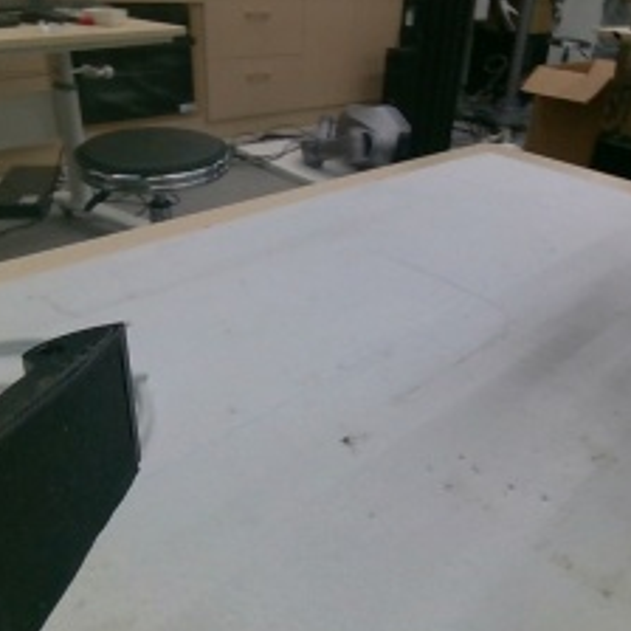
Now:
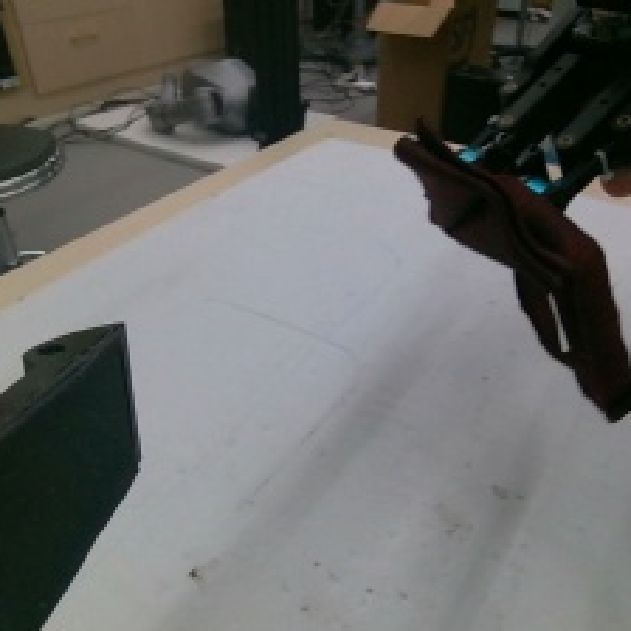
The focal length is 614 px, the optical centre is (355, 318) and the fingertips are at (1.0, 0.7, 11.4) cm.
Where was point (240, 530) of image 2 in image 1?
[391, 418]
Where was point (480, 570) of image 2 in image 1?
[623, 495]
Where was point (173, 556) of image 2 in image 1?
[328, 424]
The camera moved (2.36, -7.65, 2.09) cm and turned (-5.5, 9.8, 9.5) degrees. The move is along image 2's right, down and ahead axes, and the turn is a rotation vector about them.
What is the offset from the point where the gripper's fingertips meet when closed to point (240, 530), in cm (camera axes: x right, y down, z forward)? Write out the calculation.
In image 1: (391, 418)
Lens distortion: small
Without the rotation = (391, 418) rotated by (5.5, -9.8, -9.5) degrees = (297, 360)
Shift in y = 360 − 530 = -170 px
Pixels from centre = 360 − 318 = 42 px
Depth = (focal length × move down − pixels from centre × move ahead) / shift = (614 × (-7.65) − 42 × 2.09) / (-170) = (-4697.1 − 87.78) / (-170) = -4784.88 / (-170) = 28.1 cm
Right of the camera = (x − centre x) × depth / focal length = (240 − 355) × 28.1 / 614 = -5.3 cm
Down from the camera = (y − centre y) × depth / focal length = (530 − 318) × 28.1 / 614 = 9.7 cm
From the fingertips = (right, down, depth) − fingertips = (-5.3, 9.7, 28.1) − (1.0, 0.7, 11.4) = (-6.3, 9.0, 16.7) cm
Would the fingertips close on that exact spot? no
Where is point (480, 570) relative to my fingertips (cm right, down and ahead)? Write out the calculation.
In image 1: (623, 495)
Lens distortion: small
Without the rotation = (623, 495) rotated by (5.5, -9.8, -9.5) degrees = (521, 390)
Shift in y = 390 − 570 = -180 px
Pixels from centre = 390 − 318 = 72 px
Depth = (focal length × move down − pixels from centre × move ahead) / shift = (614 × (-7.65) − 72 × 2.09) / (-180) = (-4697.1 − 150.48) / (-180) = -4847.58 / (-180) = 26.9 cm
Right of the camera = (x − centre x) × depth / focal length = (480 − 355) × 26.9 / 614 = 5.5 cm
Down from the camera = (y − centre y) × depth / focal length = (570 − 318) × 26.9 / 614 = 11.0 cm
From the fingertips = (right, down, depth) − fingertips = (5.5, 11.0, 26.9) − (1.0, 0.7, 11.4) = (4.5, 10.3, 15.5) cm
Would the fingertips close on that exact spot? no
